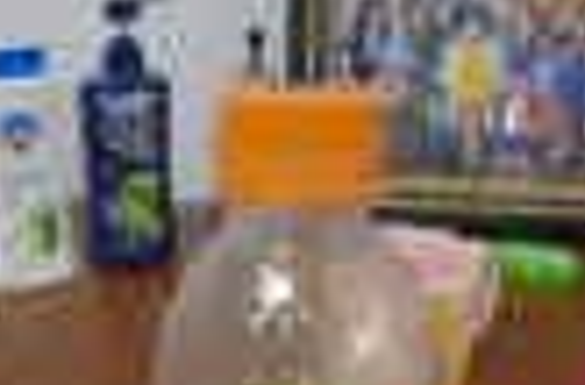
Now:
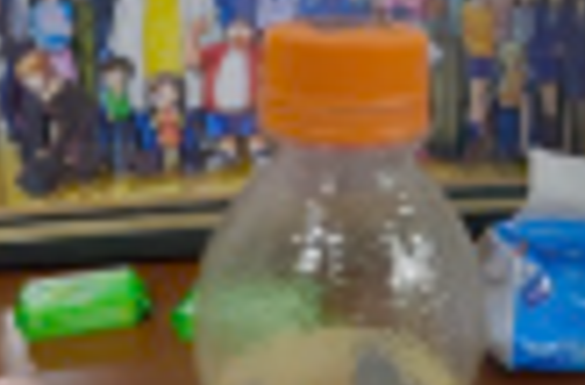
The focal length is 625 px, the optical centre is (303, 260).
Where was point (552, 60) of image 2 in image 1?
out of view
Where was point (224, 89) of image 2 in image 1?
[509, 120]
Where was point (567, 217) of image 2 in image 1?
out of view
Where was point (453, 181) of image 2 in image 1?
out of view
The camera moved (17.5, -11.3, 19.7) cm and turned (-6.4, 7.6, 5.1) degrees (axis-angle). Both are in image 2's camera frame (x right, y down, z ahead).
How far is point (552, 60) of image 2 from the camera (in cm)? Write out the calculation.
Match in image 1: out of view, so can't triangulate
Estimated depth ≈ 46.3 cm
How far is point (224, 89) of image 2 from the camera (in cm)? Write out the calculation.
Match in image 1: (509, 120)
Lens distortion: too large to triangulate
Estimated depth ≈ 43.7 cm
